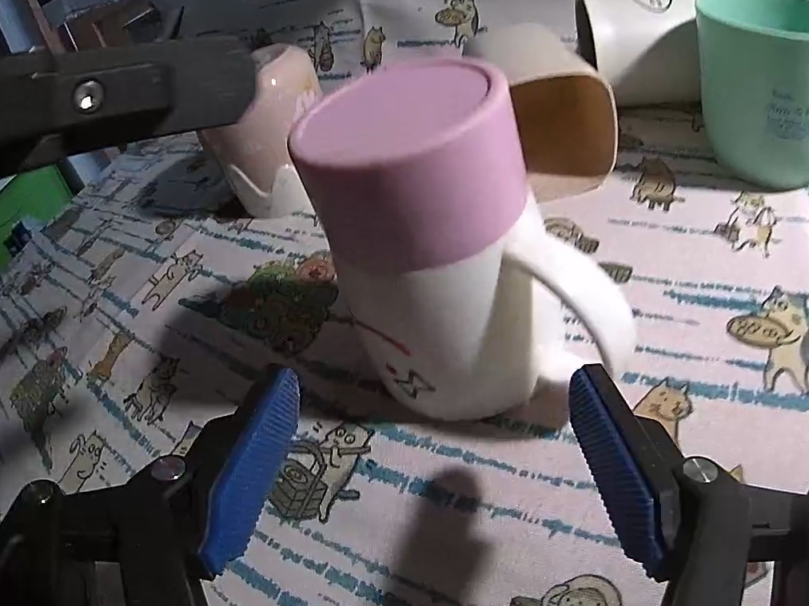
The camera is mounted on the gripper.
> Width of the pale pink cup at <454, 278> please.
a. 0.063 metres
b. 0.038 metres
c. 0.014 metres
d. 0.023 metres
a
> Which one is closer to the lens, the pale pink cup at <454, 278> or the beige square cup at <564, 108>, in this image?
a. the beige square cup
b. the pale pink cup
b
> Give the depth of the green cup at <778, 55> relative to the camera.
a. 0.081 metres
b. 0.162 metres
b
